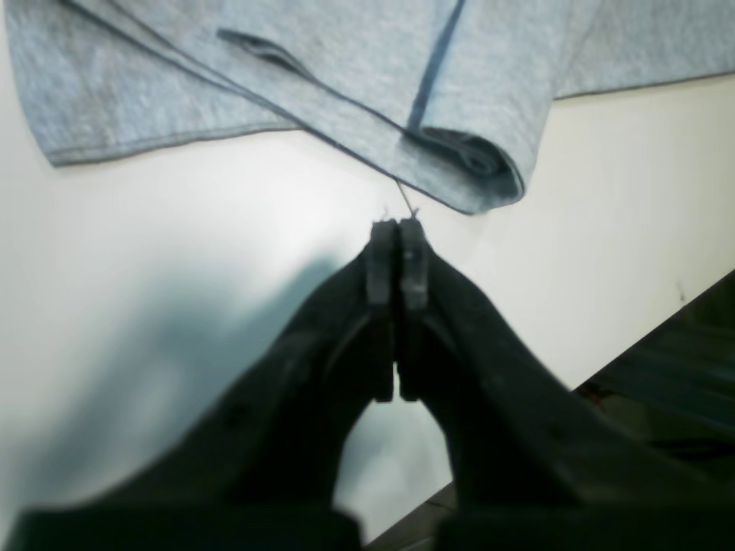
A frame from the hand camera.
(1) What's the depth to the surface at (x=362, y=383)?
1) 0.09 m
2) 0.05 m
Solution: 1) 0.09 m
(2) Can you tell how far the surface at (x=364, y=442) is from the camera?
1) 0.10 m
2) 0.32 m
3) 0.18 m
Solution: 3) 0.18 m
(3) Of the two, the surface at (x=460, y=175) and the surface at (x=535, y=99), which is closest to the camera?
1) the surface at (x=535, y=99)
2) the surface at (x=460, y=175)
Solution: 1) the surface at (x=535, y=99)
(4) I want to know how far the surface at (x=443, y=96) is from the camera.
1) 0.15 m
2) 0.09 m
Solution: 1) 0.15 m
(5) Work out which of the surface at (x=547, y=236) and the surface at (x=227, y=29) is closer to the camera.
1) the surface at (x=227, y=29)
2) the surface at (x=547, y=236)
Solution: 1) the surface at (x=227, y=29)
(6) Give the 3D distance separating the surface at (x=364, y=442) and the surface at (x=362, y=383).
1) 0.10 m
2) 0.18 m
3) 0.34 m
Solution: 1) 0.10 m
